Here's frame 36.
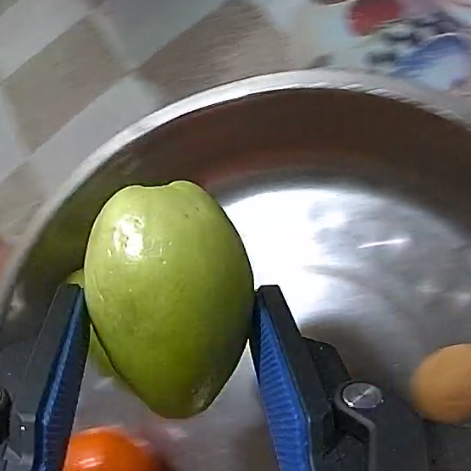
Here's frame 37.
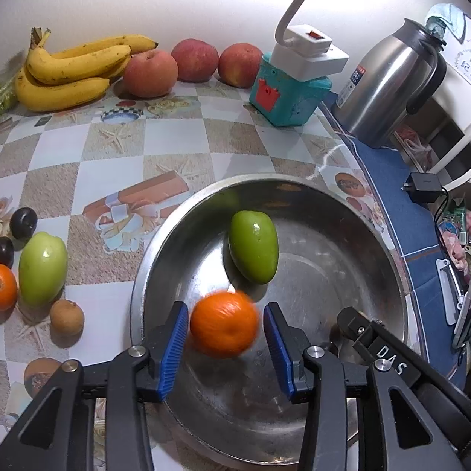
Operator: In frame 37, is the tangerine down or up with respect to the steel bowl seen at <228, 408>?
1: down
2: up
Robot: 2
